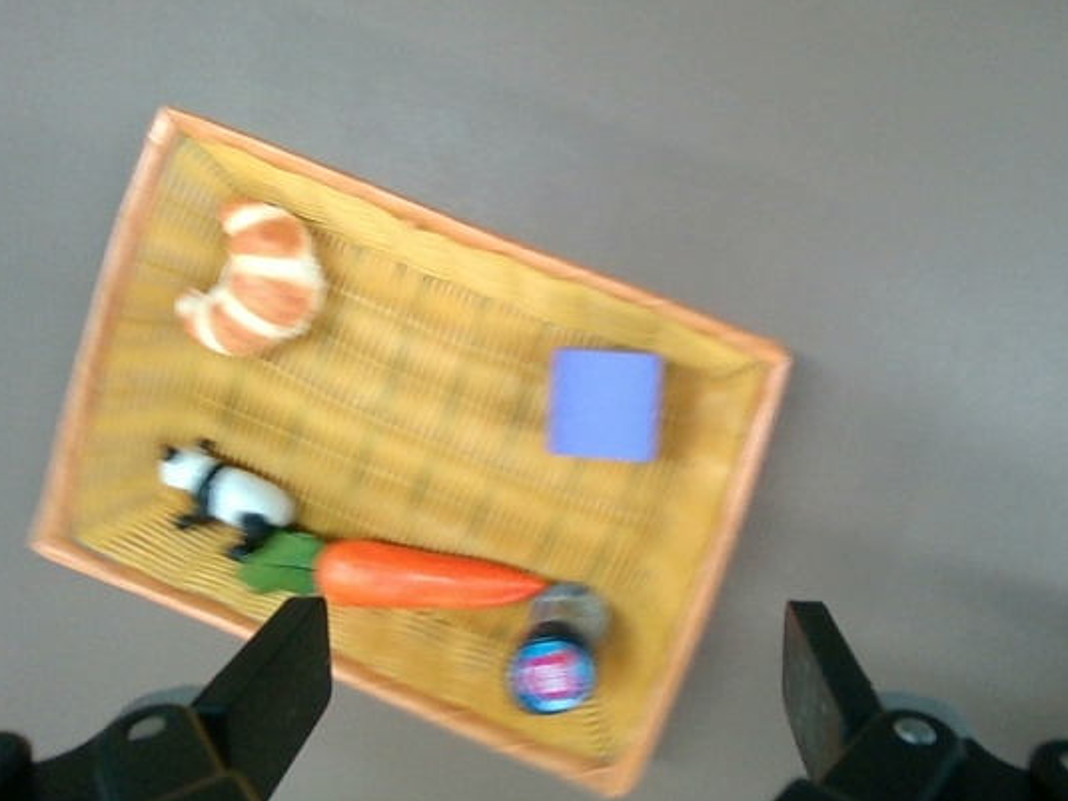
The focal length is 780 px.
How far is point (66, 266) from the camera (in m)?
0.52
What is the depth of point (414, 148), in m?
0.50
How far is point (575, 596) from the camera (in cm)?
48.7
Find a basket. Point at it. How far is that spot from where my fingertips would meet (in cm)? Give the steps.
Where the fingertips would meet: at (556, 646), depth ≈ 16.4 cm
Basket: at (396, 416), depth ≈ 51.1 cm
Ahead = object depth − fingertip depth = 51.1 − 16.4 = 34.7 cm
Right of the fingertips ≈ -12.8 cm
Down from the fingertips ≈ -2.1 cm
Straight-line distance = √(ahead² + right² + down²) = √(34.7² + (-12.8)² + (-2.1)²) = 37.0 cm
